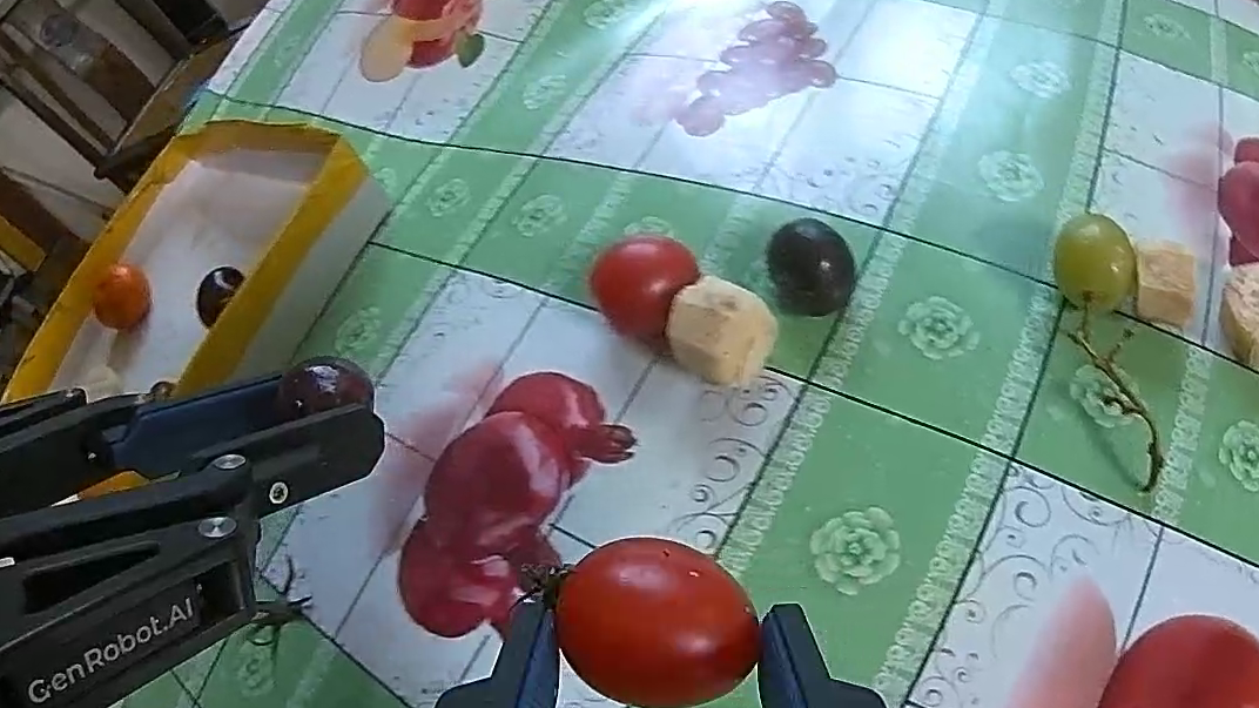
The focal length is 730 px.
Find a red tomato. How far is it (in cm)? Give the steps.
Pixel: (654, 624)
Edge pixels: (556, 623), (756, 623)
Size in pixels = 756 − 556 = 200 px
Physical size ≈ 3.3 cm
Distance from the camera = focal length × physical size / size in pixels = 730 × 3.3 / 200 = 12.0 cm
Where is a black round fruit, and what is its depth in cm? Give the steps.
Pixel: (812, 263)
Edge pixels: (799, 219), (823, 315)
Size in pixels = √((823 − 799)² + (315 − 219)²) = 99 px
Physical size ≈ 2.8 cm
Distance from the camera = focal length × physical size / size in pixels = 730 × 2.8 / 99 = 20.6 cm
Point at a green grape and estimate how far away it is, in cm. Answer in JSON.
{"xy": [1092, 257], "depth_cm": 16.7}
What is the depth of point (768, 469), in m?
0.195
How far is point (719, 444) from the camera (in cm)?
20.3
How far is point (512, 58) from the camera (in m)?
0.316
